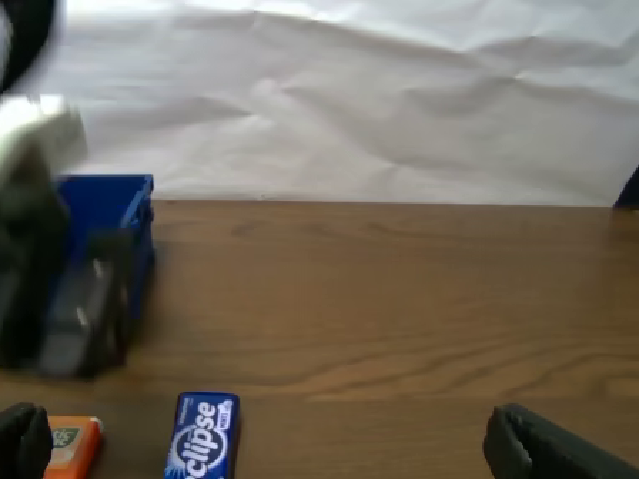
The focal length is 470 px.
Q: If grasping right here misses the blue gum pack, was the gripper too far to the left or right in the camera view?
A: right
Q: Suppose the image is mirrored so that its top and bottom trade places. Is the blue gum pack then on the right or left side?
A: left
